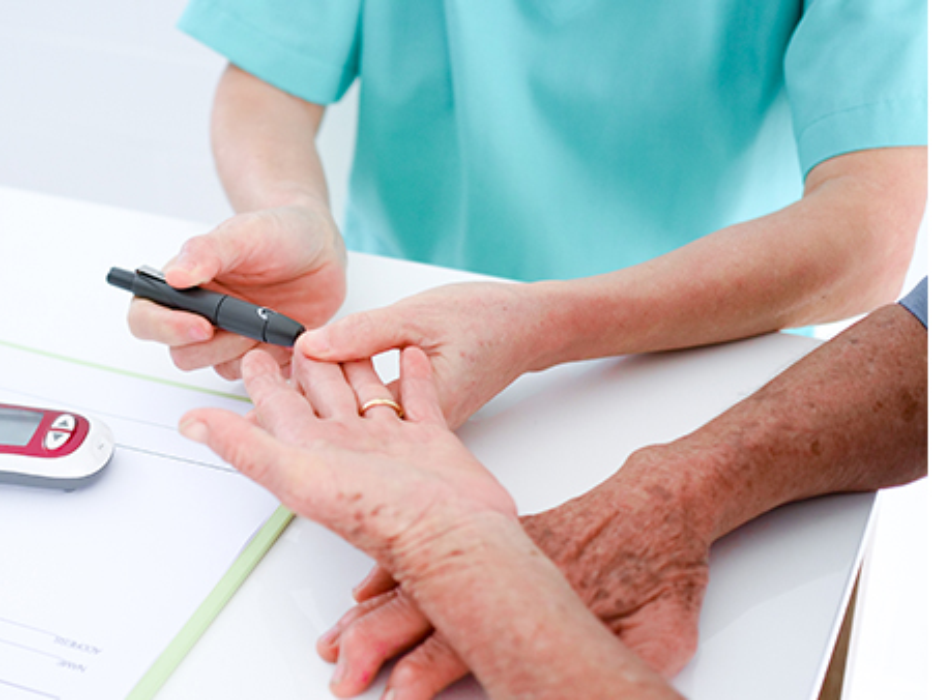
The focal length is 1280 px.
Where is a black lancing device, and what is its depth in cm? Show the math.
Location: (210, 307)
Edge pixels: (108, 272), (301, 334)
Apparent size = √((301 − 108)² + (334 − 272)²) = 203 px
True size ≈ 10.0 cm
Depth = focal length × true size / apparent size = 1280 × 10.0 / 203 = 63.1 cm
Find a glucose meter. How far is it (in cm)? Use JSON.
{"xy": [13, 446], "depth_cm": 58.0}
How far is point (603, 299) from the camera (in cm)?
67.1
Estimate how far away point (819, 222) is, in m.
0.72
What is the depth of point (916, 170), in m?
0.75
